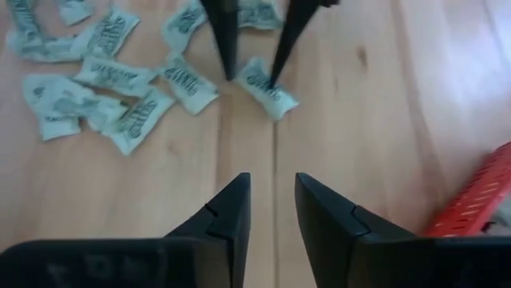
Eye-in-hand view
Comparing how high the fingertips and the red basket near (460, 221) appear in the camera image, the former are higher.
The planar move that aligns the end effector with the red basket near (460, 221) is 12 cm right and 4 cm down.
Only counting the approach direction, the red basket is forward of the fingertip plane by 4 cm.
